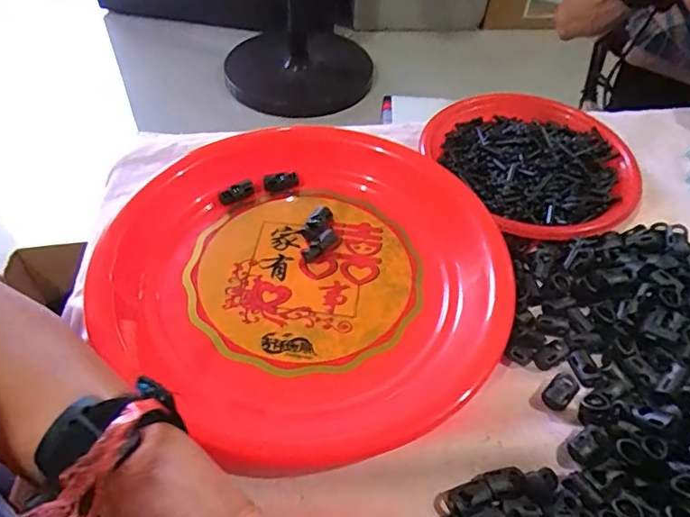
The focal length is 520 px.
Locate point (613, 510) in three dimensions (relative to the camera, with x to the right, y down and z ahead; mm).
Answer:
(127, 119, 247)

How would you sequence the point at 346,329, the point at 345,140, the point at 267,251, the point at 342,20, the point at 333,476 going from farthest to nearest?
1. the point at 342,20
2. the point at 345,140
3. the point at 267,251
4. the point at 346,329
5. the point at 333,476

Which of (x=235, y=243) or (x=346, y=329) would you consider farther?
(x=235, y=243)

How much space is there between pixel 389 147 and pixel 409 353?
170 mm

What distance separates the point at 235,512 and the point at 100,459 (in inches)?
2.20

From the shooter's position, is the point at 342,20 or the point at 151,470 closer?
the point at 151,470

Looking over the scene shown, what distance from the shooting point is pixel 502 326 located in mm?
304

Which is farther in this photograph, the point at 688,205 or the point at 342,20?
the point at 342,20

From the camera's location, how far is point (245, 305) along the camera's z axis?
1.080 ft

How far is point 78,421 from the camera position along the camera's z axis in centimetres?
20.7

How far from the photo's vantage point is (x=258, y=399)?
0.292 metres

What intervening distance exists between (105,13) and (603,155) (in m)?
1.652

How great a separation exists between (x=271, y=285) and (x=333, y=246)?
0.171ft

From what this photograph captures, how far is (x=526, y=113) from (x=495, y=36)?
1.201 metres

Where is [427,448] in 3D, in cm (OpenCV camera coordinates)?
(4.3, 10.0, 27.3)

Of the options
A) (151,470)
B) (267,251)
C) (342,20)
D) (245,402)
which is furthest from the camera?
(342,20)

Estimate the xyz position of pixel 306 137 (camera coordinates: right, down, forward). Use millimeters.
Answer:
(-31, -96, 408)

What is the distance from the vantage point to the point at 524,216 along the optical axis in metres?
0.377

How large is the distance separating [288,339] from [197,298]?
0.216 feet

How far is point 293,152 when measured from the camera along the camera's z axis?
0.403 metres

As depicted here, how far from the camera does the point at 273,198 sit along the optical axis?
0.394 meters

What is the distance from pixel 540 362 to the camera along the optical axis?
311 millimetres

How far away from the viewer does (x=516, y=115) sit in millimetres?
458
